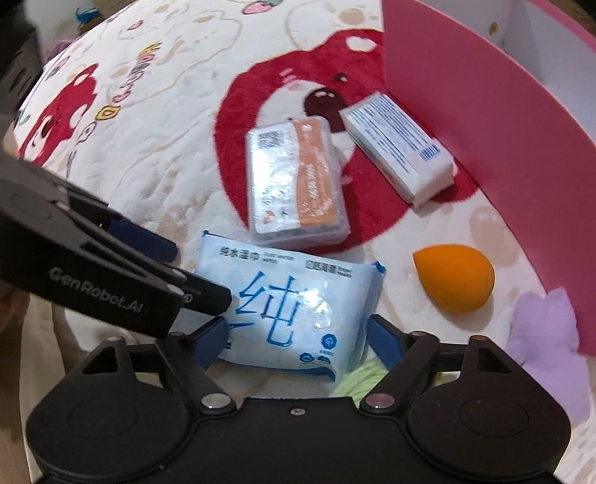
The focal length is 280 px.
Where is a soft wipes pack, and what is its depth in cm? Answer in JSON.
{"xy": [294, 313], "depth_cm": 14.4}
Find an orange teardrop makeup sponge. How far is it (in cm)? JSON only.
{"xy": [455, 281], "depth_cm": 14.0}
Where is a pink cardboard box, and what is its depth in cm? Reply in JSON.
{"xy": [484, 123], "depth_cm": 13.0}
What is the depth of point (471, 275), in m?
0.133
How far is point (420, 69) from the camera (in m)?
0.150
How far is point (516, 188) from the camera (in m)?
0.135
